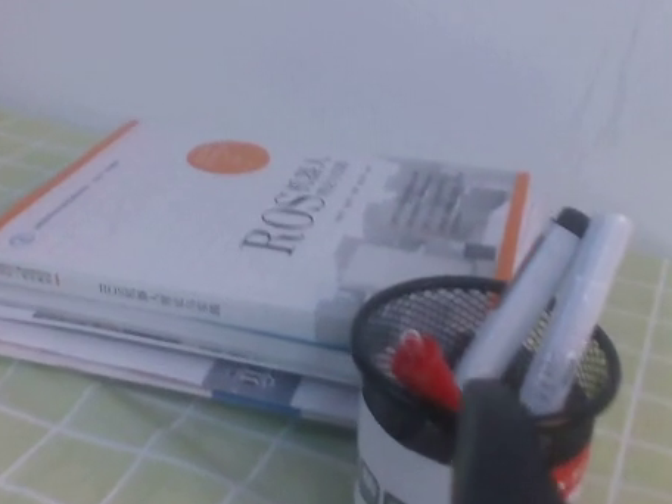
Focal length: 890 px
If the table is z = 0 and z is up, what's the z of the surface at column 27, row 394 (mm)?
around 0mm
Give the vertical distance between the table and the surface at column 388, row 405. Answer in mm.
around 89mm
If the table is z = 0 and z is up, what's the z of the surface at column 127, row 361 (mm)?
around 18mm
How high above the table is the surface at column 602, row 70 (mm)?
around 110mm
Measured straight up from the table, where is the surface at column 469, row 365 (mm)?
around 83mm
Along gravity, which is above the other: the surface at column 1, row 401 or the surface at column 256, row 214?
the surface at column 256, row 214
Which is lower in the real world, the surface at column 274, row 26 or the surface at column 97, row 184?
the surface at column 97, row 184
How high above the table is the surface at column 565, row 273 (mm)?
around 116mm
